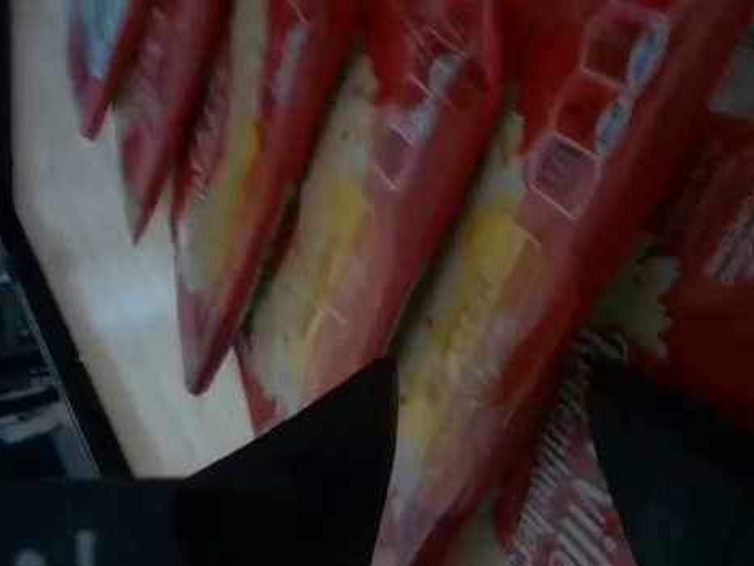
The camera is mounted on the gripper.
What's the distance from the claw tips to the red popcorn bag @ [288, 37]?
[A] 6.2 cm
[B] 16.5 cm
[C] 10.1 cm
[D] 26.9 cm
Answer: C
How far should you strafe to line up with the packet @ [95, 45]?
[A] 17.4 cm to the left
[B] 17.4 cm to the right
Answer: A
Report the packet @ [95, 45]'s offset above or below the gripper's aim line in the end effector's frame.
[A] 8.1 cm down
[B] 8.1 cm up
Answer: B
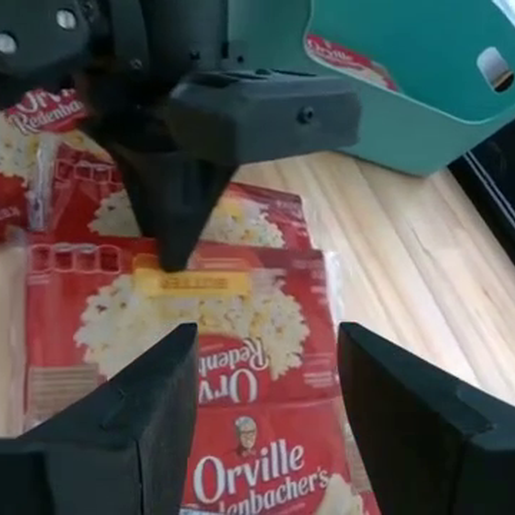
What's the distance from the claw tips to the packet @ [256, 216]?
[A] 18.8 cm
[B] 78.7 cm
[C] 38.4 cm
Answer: A
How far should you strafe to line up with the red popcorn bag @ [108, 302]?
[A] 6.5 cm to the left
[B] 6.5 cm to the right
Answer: A
